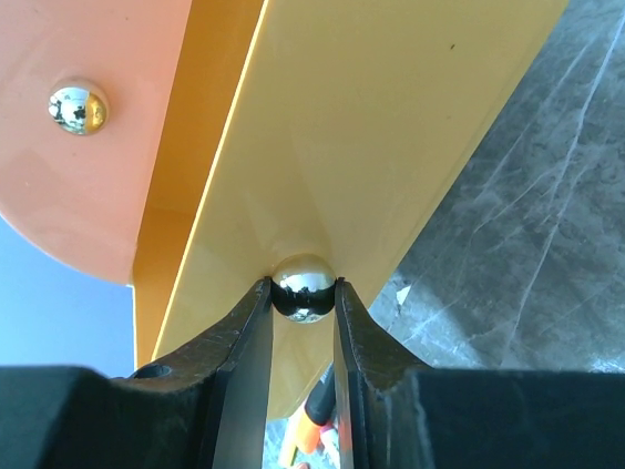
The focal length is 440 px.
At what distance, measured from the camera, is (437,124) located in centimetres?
12.6

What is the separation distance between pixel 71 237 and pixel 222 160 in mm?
146

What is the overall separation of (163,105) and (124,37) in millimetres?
31

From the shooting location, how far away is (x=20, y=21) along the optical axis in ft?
0.529

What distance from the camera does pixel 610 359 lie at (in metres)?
0.185

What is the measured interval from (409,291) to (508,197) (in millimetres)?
94

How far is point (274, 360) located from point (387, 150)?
2.70 inches

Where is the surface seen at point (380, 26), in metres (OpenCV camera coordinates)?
(0.017, -0.051, 0.106)

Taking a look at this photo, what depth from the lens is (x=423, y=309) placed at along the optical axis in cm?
28.6

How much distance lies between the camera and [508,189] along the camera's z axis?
0.240m

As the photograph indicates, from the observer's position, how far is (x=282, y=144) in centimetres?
11.9

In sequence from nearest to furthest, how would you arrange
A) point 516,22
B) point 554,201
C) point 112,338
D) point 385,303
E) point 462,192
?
1. point 516,22
2. point 554,201
3. point 462,192
4. point 385,303
5. point 112,338

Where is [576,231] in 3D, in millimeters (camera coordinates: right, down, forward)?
(126, -2, 204)

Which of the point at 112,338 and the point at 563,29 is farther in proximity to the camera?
the point at 112,338

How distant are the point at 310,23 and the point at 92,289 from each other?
0.852 m

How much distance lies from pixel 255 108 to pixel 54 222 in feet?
0.510

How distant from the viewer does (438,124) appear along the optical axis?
126 mm

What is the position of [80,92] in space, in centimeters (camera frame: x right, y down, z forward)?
(-9.3, -5.7, 17.4)

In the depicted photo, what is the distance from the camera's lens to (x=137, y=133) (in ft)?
0.651

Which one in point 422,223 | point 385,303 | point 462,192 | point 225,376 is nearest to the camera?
point 225,376

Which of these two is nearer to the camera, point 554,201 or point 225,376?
point 225,376

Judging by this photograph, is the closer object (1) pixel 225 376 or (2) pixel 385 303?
(1) pixel 225 376

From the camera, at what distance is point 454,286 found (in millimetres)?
266
